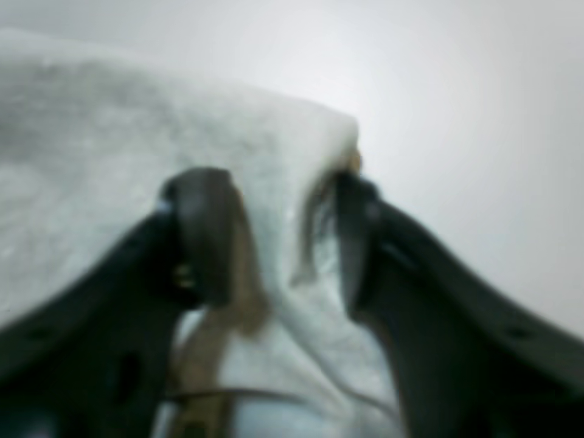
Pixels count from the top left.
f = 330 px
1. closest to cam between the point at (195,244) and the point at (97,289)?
The point at (97,289)
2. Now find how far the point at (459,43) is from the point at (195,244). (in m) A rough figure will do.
0.10m
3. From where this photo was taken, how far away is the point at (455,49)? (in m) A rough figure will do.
0.11m
